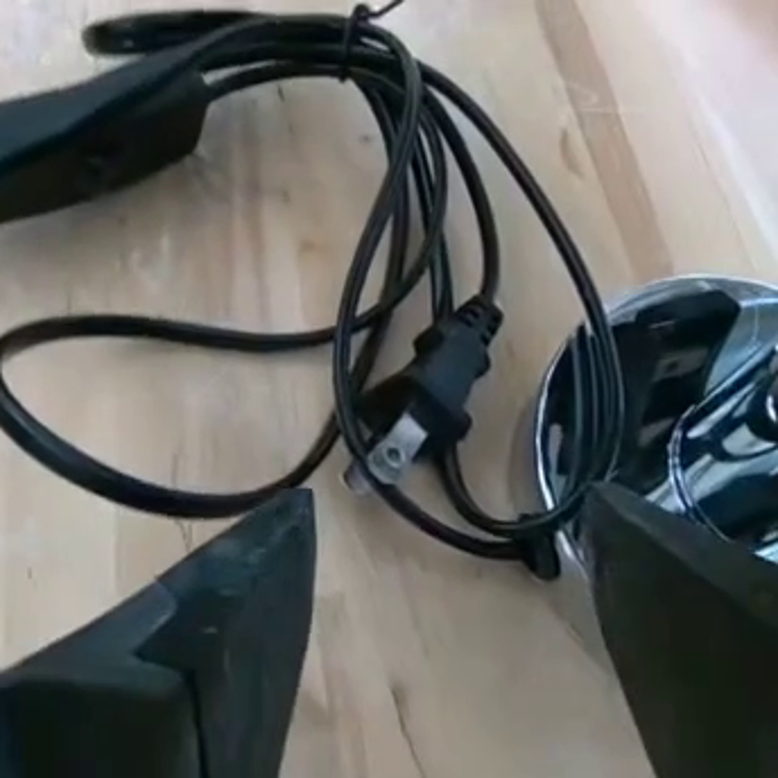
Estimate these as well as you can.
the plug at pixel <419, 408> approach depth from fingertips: 2in
